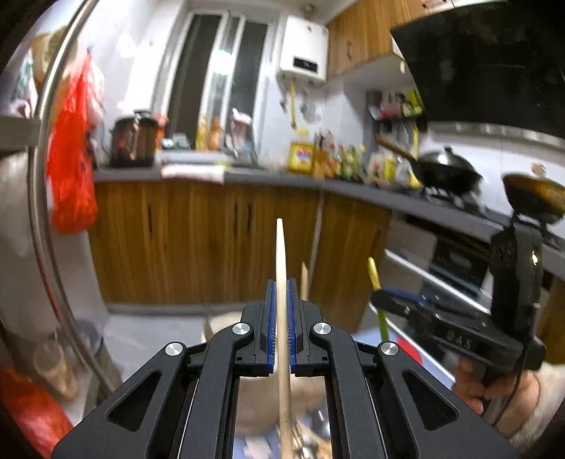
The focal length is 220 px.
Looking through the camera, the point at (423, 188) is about 77.6 centimetres away.
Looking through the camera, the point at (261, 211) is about 101.8 centimetres away.
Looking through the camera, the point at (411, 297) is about 16.1 centimetres away.
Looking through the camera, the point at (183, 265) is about 96.4 centimetres away.
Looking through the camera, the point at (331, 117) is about 140.7 centimetres away.
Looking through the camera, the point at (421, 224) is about 61.6 centimetres away.
